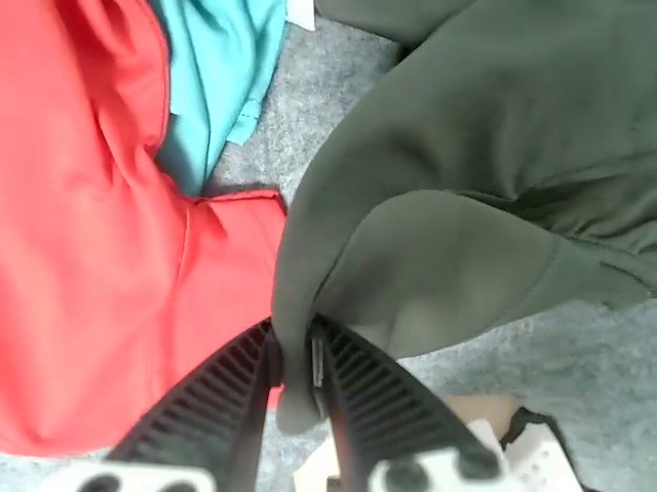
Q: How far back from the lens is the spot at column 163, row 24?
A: 16.1 cm
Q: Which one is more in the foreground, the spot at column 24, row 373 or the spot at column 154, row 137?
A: the spot at column 154, row 137
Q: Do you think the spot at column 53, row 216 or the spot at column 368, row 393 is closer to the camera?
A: the spot at column 368, row 393
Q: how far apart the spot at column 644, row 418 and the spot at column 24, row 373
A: 28.9 cm
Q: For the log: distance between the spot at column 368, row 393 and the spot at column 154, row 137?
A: 12.5 cm
